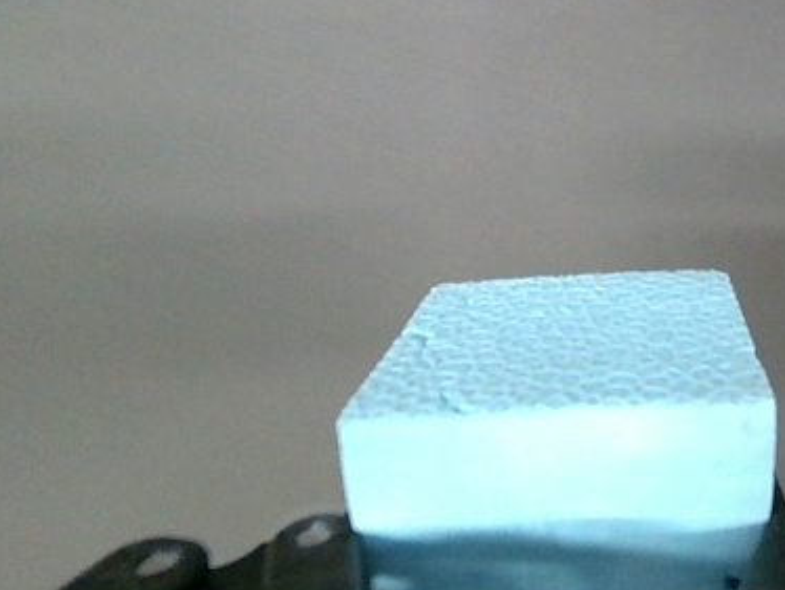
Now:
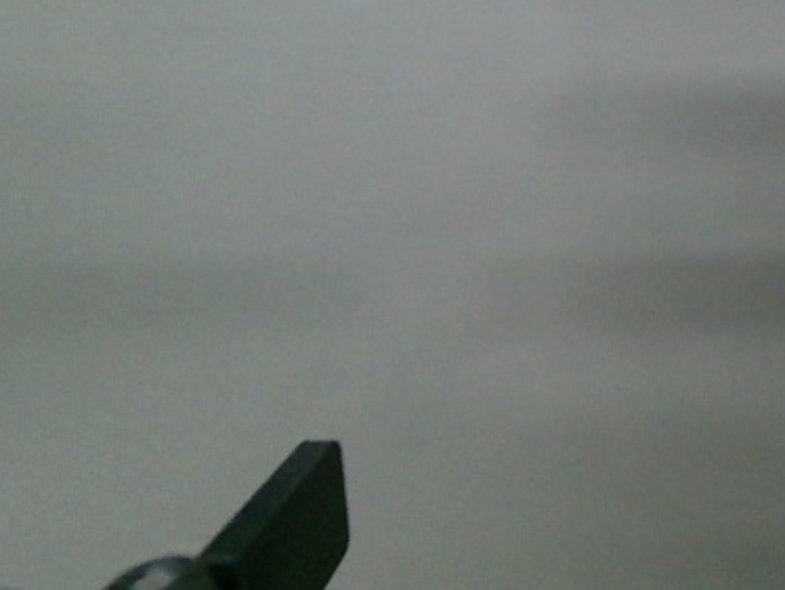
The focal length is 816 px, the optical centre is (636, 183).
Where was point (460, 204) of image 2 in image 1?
[325, 264]
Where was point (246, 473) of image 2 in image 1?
[104, 526]
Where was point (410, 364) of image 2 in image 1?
[271, 424]
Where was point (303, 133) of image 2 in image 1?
[171, 183]
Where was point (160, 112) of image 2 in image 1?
[33, 155]
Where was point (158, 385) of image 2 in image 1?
[19, 429]
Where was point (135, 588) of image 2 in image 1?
on the gripper
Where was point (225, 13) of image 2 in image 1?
[99, 61]
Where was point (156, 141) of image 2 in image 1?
[28, 184]
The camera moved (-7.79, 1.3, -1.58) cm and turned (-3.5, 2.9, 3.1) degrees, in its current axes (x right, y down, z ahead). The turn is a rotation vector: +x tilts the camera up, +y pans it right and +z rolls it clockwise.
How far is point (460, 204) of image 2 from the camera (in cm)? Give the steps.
Same point in image 1: (325, 264)
Lens distortion: small
With the camera's turn undone = (325, 264) rotated by (3.5, -2.9, -3.1) degrees = (282, 233)
Shift in x = 282 - 460 = -178 px
Pixels from centre = 282 - 636 = -354 px
Depth = (focal length * move right - pixels from centre * move ahead) / shift = (816 * (-7.79) - (-354) * (-1.58)) / (-178) = (-6356.64 - 559.32) / (-178) = -6915.96 / (-178) = 38.9 cm
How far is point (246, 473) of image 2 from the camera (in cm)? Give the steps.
Same point in image 1: (104, 526)
Lens distortion: small
With the camera's turn undone = (104, 526) rotated by (3.5, -2.9, -3.1) degrees = (76, 509)
Shift in x = 76 - 246 = -170 px
Pixels from centre = 76 - 636 = -560 px
Depth = (focal length * move right - pixels from centre * move ahead) / shift = (816 * (-7.79) - (-560) * (-1.58)) / (-170) = (-6356.64 - 884.8) / (-170) = -7241.44 / (-170) = 42.6 cm
